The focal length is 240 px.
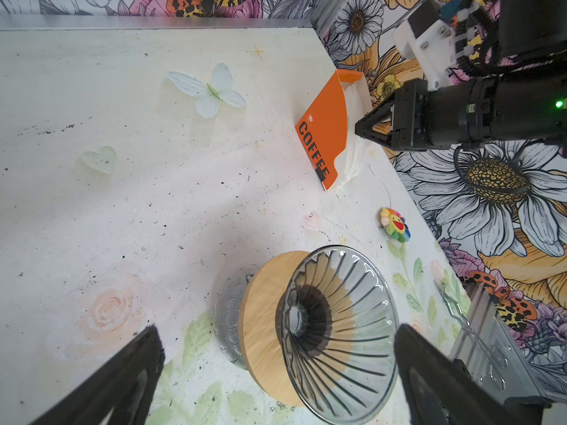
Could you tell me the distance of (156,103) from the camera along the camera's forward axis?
32.4 cm

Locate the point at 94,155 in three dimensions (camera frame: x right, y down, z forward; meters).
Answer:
(-0.220, -0.062, 0.272)

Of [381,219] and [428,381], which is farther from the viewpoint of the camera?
[381,219]

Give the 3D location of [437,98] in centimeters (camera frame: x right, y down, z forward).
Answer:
(16.0, -11.1, 24.7)

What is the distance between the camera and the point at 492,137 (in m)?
0.227

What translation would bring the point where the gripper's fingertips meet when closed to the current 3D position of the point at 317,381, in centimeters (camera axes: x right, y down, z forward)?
(2.7, 6.6, 8.1)

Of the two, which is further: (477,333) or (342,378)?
(477,333)

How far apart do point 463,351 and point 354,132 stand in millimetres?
469

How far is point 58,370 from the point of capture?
214 millimetres

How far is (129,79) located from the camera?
0.316m

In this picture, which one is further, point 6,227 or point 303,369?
point 6,227

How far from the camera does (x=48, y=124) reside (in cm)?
25.8

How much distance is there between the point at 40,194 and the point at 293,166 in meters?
0.322

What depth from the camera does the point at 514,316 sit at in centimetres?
57.5

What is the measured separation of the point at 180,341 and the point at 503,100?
14.97 inches

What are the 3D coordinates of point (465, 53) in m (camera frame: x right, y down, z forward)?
(0.184, -0.151, 0.240)

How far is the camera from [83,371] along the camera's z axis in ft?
0.726

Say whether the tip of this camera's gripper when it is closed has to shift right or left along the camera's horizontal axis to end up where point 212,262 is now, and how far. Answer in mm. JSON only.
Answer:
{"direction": "left", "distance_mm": 88}

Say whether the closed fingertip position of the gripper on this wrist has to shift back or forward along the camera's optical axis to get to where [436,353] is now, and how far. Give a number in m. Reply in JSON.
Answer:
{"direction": "back", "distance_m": 0.018}

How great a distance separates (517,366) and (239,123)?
783 millimetres

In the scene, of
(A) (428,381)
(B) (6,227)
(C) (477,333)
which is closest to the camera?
(A) (428,381)

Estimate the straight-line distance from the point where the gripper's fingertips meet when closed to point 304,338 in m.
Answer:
0.152

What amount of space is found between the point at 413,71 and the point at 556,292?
1.699 feet

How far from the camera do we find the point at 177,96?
0.343 m

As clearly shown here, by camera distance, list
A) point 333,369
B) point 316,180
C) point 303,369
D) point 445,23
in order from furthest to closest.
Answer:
point 316,180 > point 445,23 > point 333,369 > point 303,369

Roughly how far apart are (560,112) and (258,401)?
1.254 feet

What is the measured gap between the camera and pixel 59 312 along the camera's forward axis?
0.733ft
